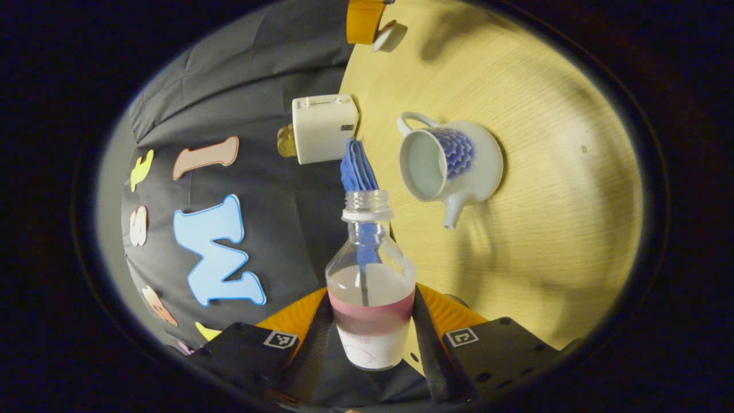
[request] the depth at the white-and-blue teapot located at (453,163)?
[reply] The white-and-blue teapot located at (453,163) sits about 12.0 centimeters away.
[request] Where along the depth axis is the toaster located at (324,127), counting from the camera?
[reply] I'd estimate 41.1 centimeters.
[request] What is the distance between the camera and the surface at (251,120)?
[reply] I'd say 56.3 centimeters.
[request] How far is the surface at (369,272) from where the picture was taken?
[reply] Estimated at 10.0 centimeters.
